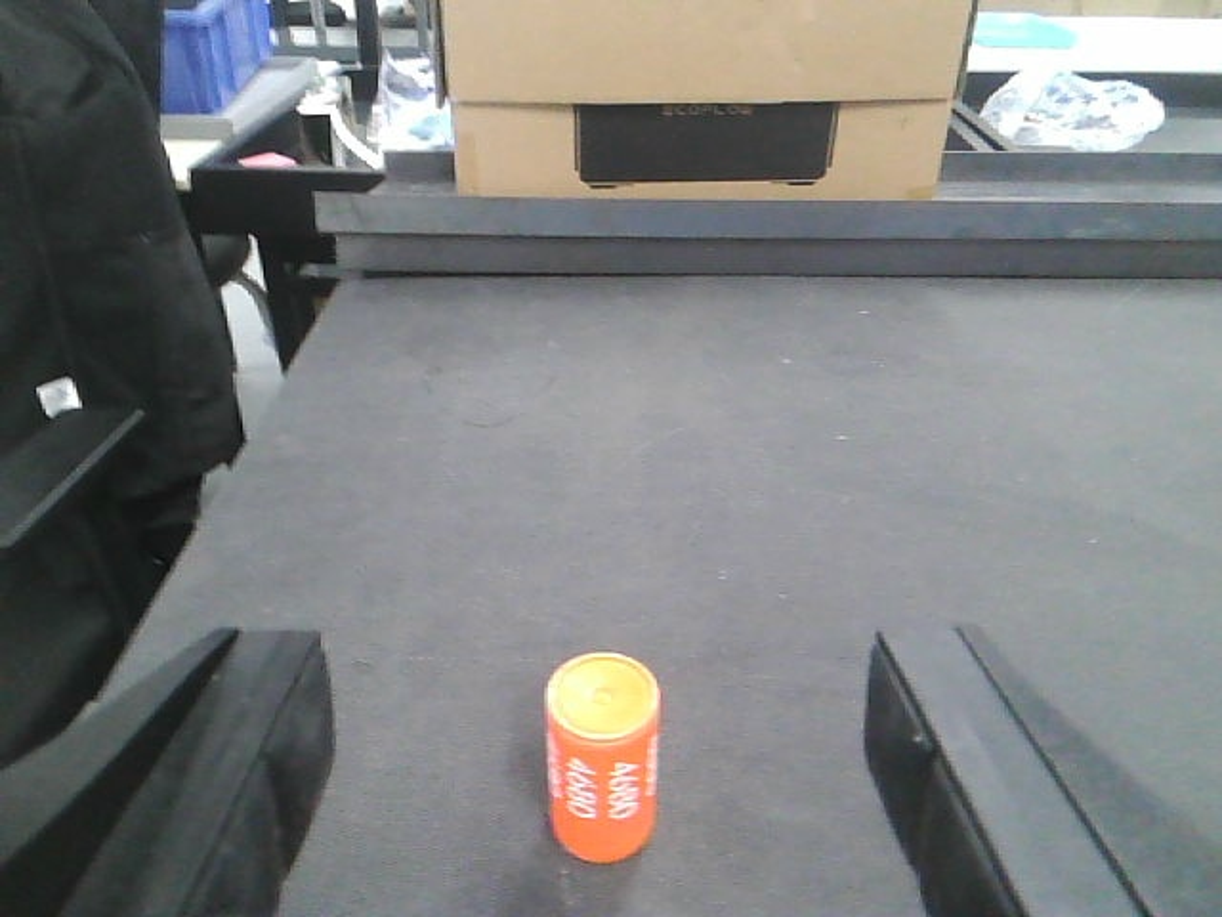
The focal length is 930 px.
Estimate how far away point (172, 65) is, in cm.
133.8
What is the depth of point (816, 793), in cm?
42.9
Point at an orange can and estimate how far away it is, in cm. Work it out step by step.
Position in the image: (604, 698)
Endpoints: (603, 652), (603, 862)
Size in pixels = 862 - 652 = 210 px
True size ≈ 8.8 cm
Depth = focal length · true size / size in pixels = 930 · 8.8 / 210 = 39.0 cm
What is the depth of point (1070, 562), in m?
0.56
